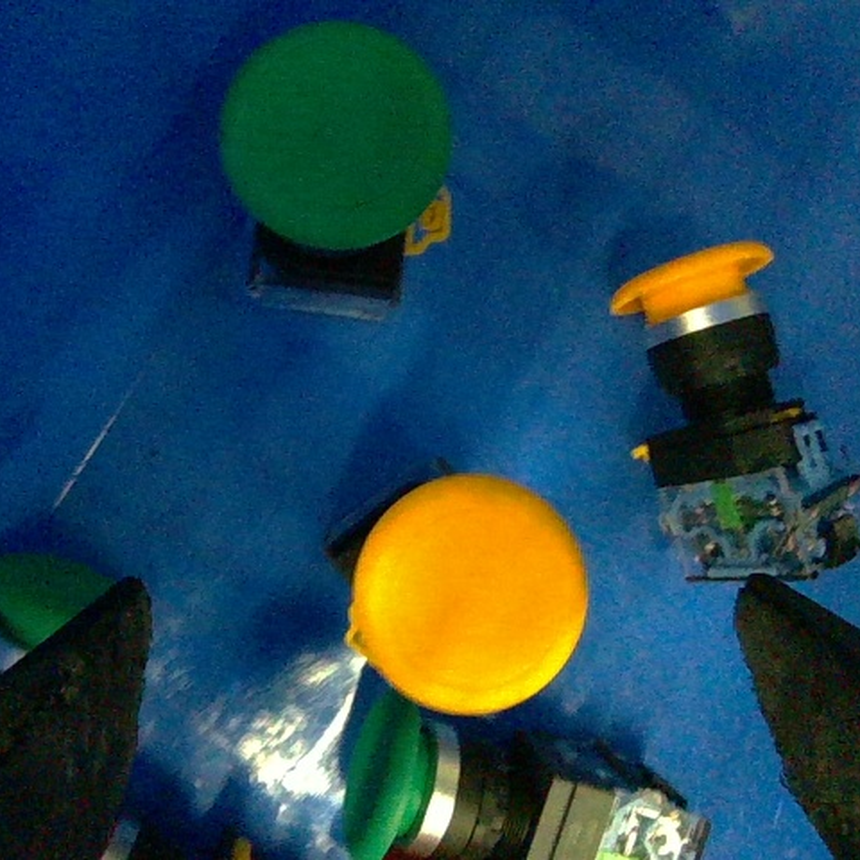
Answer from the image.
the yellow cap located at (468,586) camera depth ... 11.1 centimeters
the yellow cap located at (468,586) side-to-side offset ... 0.7 centimeters right
